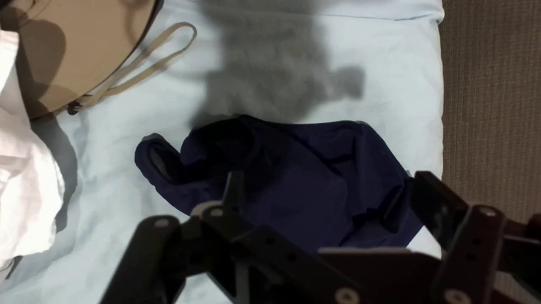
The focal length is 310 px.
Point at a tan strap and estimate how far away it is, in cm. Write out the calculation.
Location: (87, 100)
Edges: (89, 107), (193, 26)
Span in the image = sqrt((193 - 89)^2 + (107 - 26)^2) = 132 px
Real span: about 13.1 cm
Depth = focal length * real span / span in the image = 310 * 13.1 / 132 = 30.8 cm
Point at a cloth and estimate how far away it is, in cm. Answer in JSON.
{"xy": [327, 189], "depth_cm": 29.5}
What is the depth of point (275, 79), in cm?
32.8
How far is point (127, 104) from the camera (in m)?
0.31
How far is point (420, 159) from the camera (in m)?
0.38
